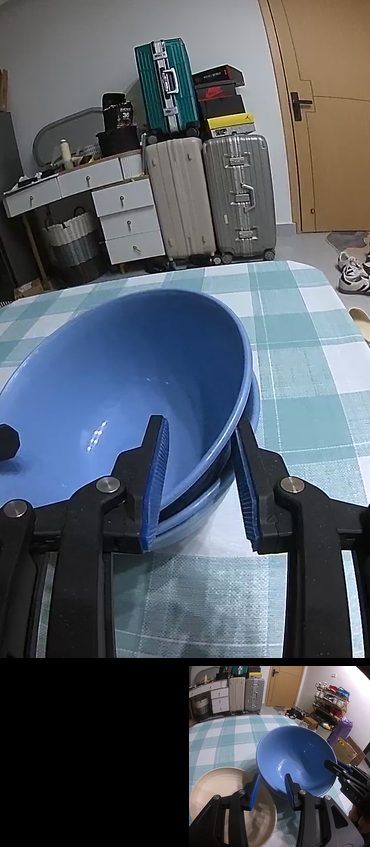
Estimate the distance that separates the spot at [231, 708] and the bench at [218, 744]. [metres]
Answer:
Around 1.72 m.
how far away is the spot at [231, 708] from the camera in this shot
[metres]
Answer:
Around 1.44 m.
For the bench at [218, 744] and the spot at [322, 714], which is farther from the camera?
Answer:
The spot at [322, 714].
